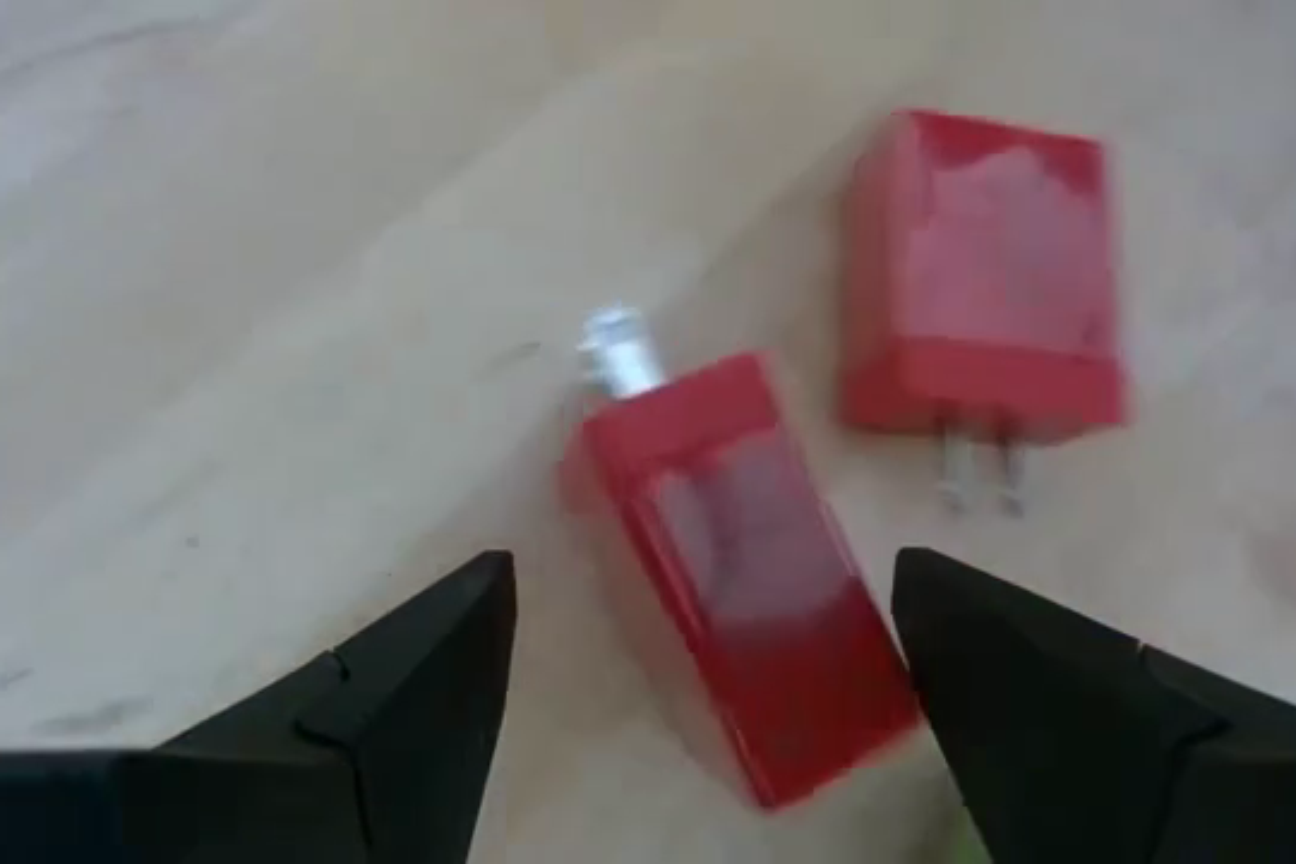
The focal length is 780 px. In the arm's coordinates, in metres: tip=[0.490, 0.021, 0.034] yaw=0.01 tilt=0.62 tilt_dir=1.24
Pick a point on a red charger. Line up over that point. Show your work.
Red charger: at (795, 634)
Spot straight below the gripper: (699, 575)
Offset right in the image ≈ 0.011 m
Offset up in the image ≈ -0.008 m
Image right, in the arm's axes = (cos(yaw), sin(yaw)) = (cos(0.01), sin(0.01)) = (1.000, 0.010)
Image up, in the arm's axes = (-sin(yaw), cos(yaw)) = (-0.010, 1.000)
Move = offset right · image right + offset up · image up = 0.011 · (1.000, 0.010) + (-0.008) · (-0.010, 1.000) = (0.011, -0.008) m
New position = tip + move = (0.490, 0.021) + (0.011, -0.008) = (0.501, 0.013) m
Distance to move = √(0.011² + (-0.008)²) = 0.014 m
Lined up before moving (within 0.02 m)? 0.014 < 0.02, so yes
